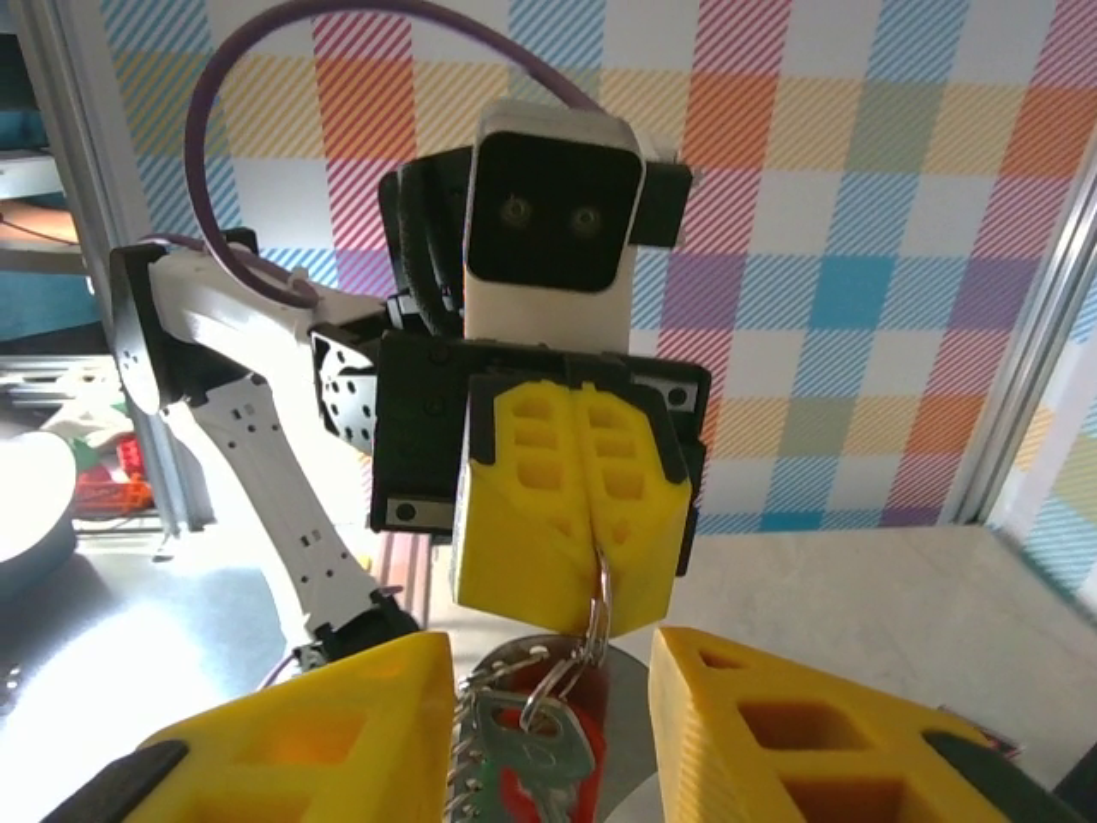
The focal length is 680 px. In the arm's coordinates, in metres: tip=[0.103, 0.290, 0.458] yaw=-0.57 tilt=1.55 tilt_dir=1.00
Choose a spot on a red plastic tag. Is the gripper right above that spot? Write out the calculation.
Red plastic tag: at (588, 700)
Spot straight below the gripper: below the picture
Error right in the picture: about 0.010 m
Error up in the picture: about 0.020 m
Picture right, in the arm's axes = (cos(yaw), sin(yaw)) = (cos(-0.57), sin(-0.57)) = (0.842, -0.540)
Picture up, in the arm's axes = (-sin(yaw), cos(yaw)) = (0.540, 0.842)
Move = error right * picture right + error up * picture up = 0.010 * (0.842, -0.540) + 0.020 * (0.540, 0.842) = (0.019, 0.011) m
New position = tip + move = (0.103, 0.290) + (0.019, 0.011) = (0.122, 0.301) m
Length of the move = sqrt(0.019^2 + 0.011^2) = 0.022 m
Lined up (within 0.02 m)? 0.022 >= 0.02, so no
